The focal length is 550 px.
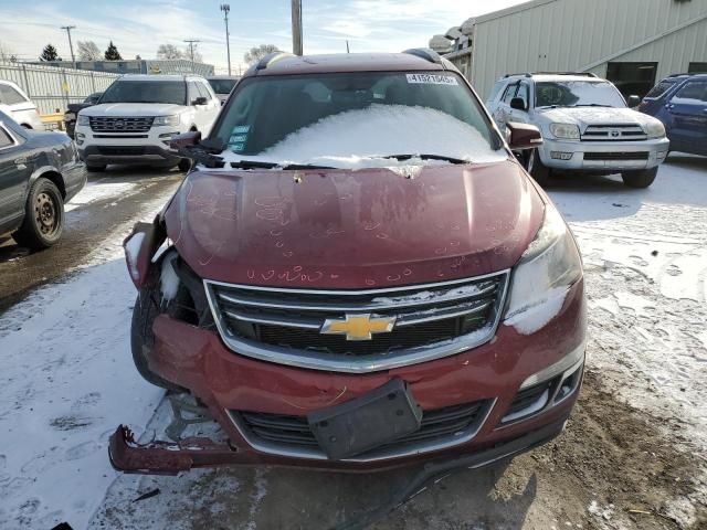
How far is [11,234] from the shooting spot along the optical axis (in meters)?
5.65

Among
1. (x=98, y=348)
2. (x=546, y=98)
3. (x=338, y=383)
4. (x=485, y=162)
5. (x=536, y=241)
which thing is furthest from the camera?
(x=546, y=98)

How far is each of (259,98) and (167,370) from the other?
2151 millimetres

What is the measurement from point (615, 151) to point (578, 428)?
635 cm

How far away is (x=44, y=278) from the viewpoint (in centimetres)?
484

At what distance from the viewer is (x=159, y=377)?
2.13 m

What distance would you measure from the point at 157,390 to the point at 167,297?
97 cm

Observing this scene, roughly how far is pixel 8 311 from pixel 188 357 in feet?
9.38

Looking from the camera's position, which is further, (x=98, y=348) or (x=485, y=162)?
(x=98, y=348)

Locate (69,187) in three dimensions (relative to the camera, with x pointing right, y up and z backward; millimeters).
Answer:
(-3132, 858, -6105)

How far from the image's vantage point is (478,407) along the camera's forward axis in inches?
77.9

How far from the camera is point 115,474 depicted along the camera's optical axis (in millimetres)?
2398

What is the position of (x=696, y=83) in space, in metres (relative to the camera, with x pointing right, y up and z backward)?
(6.50, 3.45, -10.52)

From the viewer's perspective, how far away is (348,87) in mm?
3535

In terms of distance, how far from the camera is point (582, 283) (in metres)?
2.23

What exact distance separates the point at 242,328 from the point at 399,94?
83.7 inches

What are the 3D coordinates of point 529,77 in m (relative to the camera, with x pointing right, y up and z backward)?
(3.09, 3.29, -9.73)

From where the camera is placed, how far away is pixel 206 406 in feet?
6.64

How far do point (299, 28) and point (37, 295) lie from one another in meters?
15.8

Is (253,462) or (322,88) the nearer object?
(253,462)

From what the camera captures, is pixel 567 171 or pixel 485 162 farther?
pixel 567 171

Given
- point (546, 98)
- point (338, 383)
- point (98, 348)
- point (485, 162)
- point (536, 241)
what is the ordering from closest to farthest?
point (338, 383), point (536, 241), point (485, 162), point (98, 348), point (546, 98)

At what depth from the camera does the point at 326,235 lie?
2.12 m
